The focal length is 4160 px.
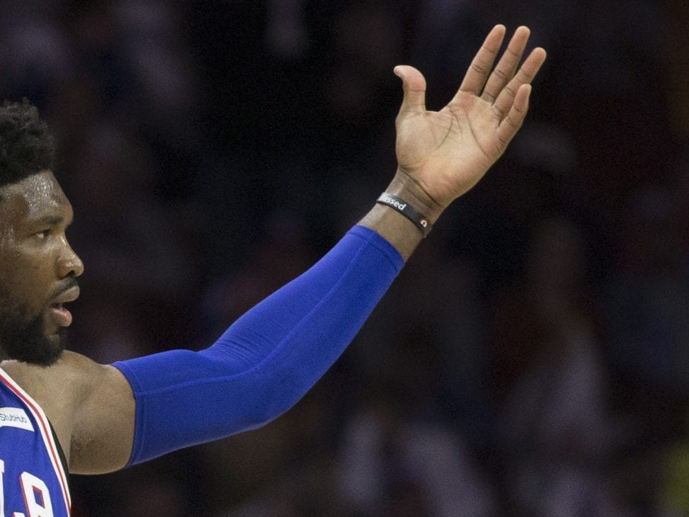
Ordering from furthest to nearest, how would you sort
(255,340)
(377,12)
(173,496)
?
(377,12)
(173,496)
(255,340)

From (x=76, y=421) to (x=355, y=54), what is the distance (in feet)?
42.4

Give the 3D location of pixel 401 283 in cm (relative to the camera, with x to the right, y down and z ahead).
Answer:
(27, 12, 1995)

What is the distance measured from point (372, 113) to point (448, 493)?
2815 millimetres

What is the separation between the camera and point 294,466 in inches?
713

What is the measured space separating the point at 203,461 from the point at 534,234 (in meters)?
2.61

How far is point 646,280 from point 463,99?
11.7 metres

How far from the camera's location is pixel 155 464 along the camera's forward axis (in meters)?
18.1

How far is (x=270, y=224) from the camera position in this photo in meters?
19.7

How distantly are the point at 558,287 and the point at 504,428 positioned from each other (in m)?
0.77

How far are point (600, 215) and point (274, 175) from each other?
6.23 feet

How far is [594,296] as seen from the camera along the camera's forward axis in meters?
20.5

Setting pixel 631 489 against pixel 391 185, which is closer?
pixel 391 185

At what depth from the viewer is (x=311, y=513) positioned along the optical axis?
57.5ft

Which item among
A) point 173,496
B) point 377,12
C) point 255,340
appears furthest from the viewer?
point 377,12

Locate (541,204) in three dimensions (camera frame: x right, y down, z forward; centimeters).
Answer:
(98, -27, 2078)

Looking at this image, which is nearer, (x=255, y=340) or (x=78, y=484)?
(x=255, y=340)

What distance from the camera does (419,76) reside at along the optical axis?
8585 mm

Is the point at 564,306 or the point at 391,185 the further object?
the point at 564,306

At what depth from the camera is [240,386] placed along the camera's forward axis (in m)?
8.06

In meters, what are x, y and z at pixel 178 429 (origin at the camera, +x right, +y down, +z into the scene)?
(-0.32, 0.33, 7.99)

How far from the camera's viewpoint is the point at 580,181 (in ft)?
71.8

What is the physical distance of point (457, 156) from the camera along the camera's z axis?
8.55m
